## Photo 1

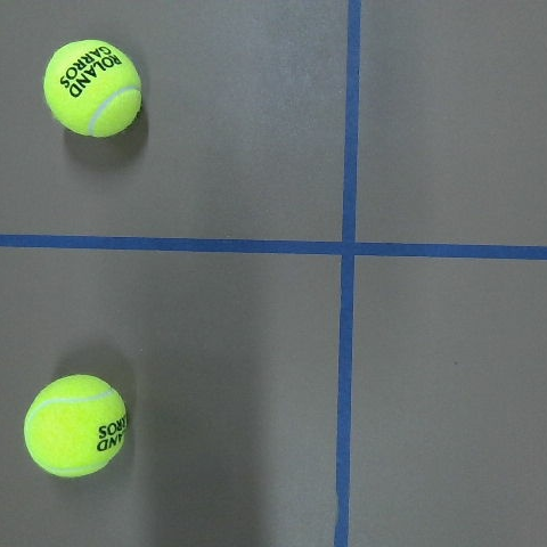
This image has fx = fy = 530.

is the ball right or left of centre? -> left
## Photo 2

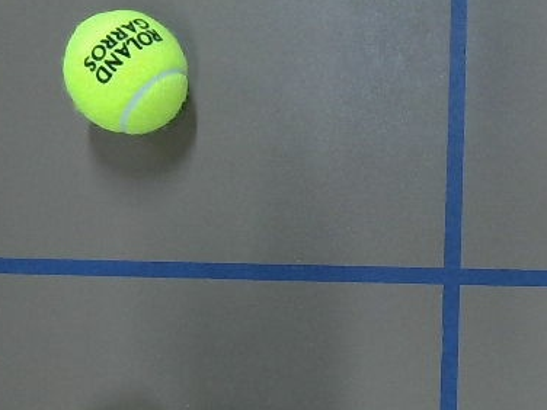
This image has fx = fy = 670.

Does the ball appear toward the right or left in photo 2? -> left
